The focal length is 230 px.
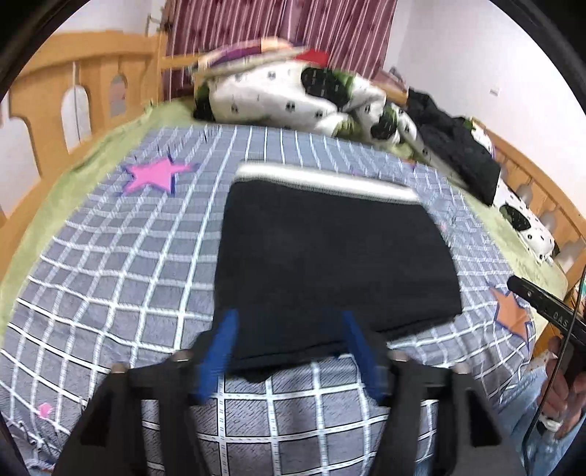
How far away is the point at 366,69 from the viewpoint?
177.0 centimetres

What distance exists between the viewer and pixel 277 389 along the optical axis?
0.548ft

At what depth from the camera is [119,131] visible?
484 millimetres

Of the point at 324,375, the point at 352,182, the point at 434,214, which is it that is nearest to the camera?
the point at 324,375

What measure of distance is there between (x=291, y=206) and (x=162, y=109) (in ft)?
2.81

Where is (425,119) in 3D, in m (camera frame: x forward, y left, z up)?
(0.775, -0.635, 0.629)

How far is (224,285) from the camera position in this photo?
0.20 meters

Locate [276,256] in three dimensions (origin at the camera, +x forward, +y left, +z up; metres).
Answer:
(0.227, 0.013, -0.002)

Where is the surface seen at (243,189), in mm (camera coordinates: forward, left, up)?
(284, 62, 85)

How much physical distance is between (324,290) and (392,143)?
770 millimetres

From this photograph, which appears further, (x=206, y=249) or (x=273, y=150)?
(x=273, y=150)

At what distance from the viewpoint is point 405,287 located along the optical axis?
0.759ft

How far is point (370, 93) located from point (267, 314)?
71.9 cm

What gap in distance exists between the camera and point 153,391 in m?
0.06

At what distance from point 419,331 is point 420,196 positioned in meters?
0.42

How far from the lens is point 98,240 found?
0.23 m

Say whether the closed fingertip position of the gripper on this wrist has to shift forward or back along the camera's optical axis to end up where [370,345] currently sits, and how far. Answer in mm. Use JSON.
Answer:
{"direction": "back", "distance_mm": 51}

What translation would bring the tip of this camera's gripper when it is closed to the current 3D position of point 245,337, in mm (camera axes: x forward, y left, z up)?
(38, 35, -31)

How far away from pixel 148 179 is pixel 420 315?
0.48m

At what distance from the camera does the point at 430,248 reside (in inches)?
10.96

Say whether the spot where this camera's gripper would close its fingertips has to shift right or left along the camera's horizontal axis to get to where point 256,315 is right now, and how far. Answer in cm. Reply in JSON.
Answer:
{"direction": "left", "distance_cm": 2.8}

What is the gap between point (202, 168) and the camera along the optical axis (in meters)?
0.39

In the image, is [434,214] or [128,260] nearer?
[128,260]

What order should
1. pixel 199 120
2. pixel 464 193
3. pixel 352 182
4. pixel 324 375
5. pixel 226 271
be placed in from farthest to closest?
pixel 464 193 > pixel 199 120 > pixel 352 182 > pixel 226 271 > pixel 324 375

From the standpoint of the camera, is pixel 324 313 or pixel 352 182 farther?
pixel 352 182

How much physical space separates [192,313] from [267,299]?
0.258ft

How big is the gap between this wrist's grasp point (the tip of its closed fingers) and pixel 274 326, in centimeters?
5.6
